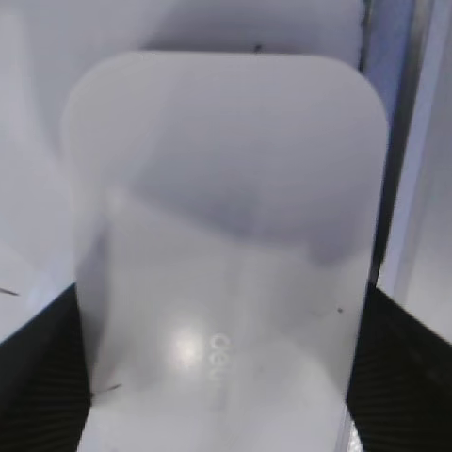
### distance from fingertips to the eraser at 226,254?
around 29 mm

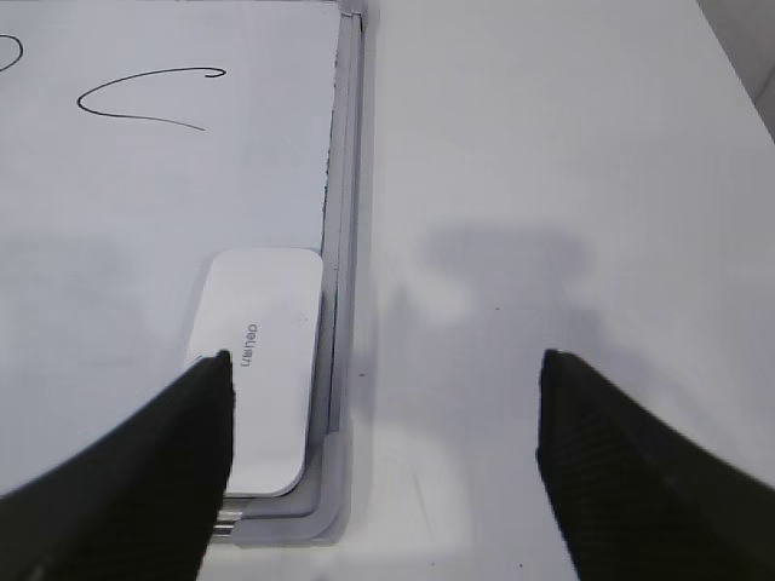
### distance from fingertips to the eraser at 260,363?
around 172 mm

